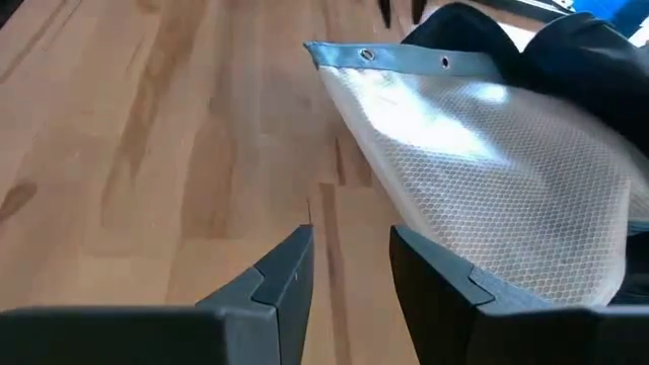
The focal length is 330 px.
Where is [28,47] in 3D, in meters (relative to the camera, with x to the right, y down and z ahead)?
(-0.211, -0.097, 0.232)

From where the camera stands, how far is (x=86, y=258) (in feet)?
0.551

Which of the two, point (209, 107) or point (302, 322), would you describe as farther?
point (209, 107)

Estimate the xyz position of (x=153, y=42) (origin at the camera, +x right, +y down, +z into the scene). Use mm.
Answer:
(-143, -119, 272)

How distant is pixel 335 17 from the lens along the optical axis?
38.1 cm

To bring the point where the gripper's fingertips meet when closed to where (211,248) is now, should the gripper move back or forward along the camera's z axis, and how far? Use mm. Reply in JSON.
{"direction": "forward", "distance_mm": 80}

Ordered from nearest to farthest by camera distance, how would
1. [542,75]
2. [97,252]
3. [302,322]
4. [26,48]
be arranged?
[302,322]
[97,252]
[26,48]
[542,75]

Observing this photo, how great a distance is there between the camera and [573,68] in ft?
0.979

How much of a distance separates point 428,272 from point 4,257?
0.650ft

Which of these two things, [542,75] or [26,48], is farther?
[542,75]

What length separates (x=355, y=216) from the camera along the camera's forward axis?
232 millimetres

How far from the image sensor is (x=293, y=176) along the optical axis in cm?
23.5

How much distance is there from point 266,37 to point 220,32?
43mm

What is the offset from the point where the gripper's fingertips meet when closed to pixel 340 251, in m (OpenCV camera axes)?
(-0.001, 0.026, 0.103)

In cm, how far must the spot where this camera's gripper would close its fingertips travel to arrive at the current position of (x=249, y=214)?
11.5

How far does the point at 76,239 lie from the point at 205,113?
11.8 cm

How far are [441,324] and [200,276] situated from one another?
0.476 ft

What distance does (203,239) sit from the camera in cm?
19.1

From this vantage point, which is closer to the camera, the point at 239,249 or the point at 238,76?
the point at 239,249

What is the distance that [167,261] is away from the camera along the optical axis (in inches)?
7.04

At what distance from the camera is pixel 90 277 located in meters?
0.164

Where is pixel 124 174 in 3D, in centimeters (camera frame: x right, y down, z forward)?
(-12.3, -0.5, 19.9)

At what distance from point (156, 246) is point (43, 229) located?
56 mm

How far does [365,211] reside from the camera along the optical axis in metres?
0.237

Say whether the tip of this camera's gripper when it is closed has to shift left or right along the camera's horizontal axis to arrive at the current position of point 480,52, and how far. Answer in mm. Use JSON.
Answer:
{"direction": "right", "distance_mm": 150}

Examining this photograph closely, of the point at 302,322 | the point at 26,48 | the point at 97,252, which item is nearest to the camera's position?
the point at 302,322

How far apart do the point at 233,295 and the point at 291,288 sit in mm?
11
